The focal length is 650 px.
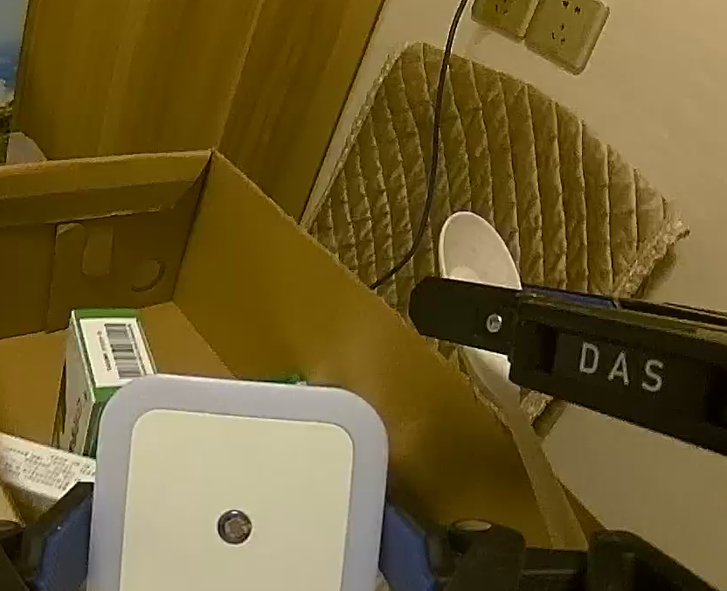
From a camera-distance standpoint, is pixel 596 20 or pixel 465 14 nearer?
pixel 596 20

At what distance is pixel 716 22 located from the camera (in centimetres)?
57.4

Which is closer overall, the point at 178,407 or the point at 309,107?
the point at 178,407

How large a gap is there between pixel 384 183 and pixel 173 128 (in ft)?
0.884

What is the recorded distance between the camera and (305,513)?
0.131 meters

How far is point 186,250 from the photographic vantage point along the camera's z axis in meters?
0.456

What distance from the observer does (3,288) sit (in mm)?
356

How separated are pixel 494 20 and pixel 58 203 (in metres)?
0.602

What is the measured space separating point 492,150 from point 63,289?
1.659ft

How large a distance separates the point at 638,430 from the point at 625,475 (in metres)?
0.059

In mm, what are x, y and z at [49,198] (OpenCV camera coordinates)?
(-179, -59, 343)

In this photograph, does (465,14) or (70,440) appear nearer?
(70,440)

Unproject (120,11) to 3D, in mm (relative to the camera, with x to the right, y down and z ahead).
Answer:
(-242, -303, 605)

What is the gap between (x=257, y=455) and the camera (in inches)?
5.24

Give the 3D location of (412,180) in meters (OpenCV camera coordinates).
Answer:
(0.063, -0.140, 0.794)

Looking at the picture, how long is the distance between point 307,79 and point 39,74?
0.376m

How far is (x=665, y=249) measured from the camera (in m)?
0.604

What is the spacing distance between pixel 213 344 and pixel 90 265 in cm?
10.8

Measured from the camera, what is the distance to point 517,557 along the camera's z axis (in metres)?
0.092

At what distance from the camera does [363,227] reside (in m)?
0.847

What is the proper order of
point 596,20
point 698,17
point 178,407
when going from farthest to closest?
1. point 596,20
2. point 698,17
3. point 178,407

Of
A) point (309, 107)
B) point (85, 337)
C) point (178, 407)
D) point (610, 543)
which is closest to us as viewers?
point (610, 543)

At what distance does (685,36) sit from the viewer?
601 mm
